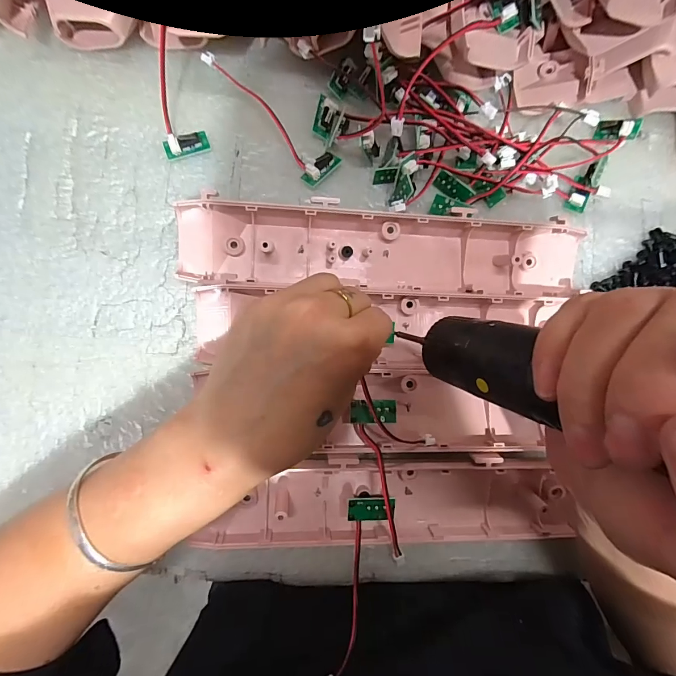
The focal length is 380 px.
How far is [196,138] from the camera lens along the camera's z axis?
25.2 centimetres

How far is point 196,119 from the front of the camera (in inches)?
10.28

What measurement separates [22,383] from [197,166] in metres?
0.18

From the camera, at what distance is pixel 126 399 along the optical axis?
24.1cm

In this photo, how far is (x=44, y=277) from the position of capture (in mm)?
241

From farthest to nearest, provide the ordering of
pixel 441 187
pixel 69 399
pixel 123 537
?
pixel 441 187 → pixel 69 399 → pixel 123 537

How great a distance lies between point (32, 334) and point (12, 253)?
2.10 inches

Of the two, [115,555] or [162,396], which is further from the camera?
[162,396]

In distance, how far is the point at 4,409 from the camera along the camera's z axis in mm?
233

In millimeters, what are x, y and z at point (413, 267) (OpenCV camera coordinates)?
(56, -52, 276)

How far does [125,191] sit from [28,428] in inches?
6.42

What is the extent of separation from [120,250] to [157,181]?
5.3 cm

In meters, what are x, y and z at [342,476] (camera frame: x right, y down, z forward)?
(0.003, 0.093, 0.252)

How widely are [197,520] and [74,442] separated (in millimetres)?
126

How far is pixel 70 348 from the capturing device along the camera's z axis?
0.24 m

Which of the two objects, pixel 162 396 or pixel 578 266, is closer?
pixel 162 396

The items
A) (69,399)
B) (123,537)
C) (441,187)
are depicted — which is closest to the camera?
(123,537)

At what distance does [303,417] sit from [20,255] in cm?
22.1

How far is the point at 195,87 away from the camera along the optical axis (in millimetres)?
264

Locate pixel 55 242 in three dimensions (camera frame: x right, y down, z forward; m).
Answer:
(-0.183, -0.062, 0.243)

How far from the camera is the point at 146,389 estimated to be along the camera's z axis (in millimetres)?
242

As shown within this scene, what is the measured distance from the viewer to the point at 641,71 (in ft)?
0.89

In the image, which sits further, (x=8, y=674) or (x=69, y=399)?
(x=69, y=399)
